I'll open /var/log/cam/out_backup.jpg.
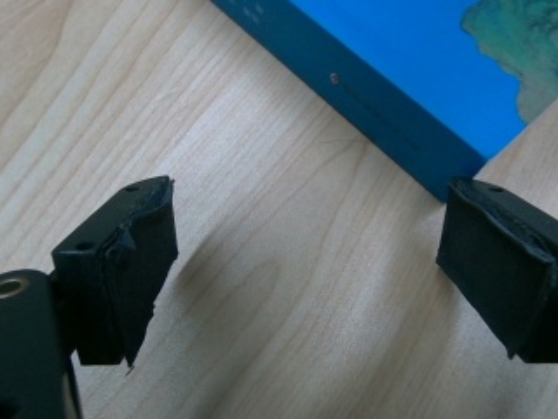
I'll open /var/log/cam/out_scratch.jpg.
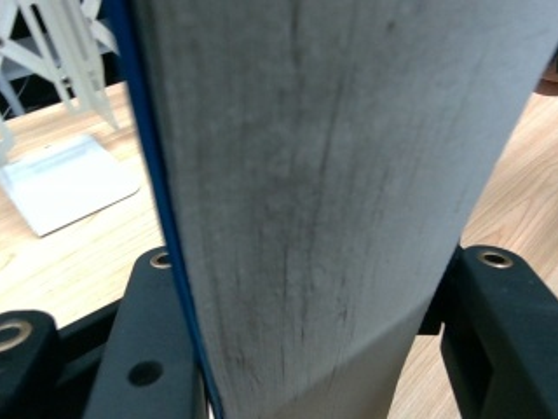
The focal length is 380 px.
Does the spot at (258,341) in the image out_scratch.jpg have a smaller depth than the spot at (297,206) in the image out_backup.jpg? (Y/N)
Y

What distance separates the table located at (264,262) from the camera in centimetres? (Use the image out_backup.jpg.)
10.7 centimetres

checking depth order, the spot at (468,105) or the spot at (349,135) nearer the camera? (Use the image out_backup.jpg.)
The spot at (468,105)

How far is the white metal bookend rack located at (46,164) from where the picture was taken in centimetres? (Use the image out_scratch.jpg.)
36.0 centimetres

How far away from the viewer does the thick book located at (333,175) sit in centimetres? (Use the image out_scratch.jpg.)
4.8 centimetres

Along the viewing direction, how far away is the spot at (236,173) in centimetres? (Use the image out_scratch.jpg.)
4.3 centimetres

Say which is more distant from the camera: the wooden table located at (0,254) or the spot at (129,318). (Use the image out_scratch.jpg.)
The wooden table located at (0,254)

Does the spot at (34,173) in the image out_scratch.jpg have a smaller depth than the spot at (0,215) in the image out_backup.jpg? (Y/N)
N

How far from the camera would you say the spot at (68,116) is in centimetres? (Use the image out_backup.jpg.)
12.8 centimetres

